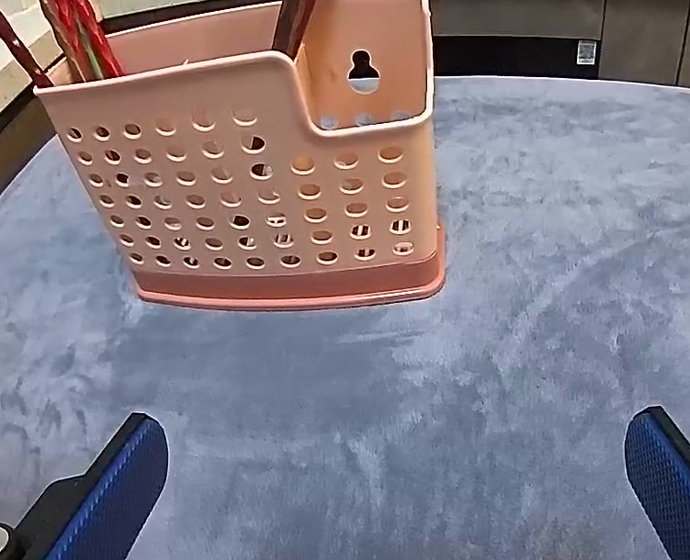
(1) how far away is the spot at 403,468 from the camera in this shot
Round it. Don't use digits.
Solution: Twenty-three centimetres.
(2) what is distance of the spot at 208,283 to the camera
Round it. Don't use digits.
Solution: Thirty-one centimetres.
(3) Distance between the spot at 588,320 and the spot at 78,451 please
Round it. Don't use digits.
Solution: Twenty-seven centimetres.
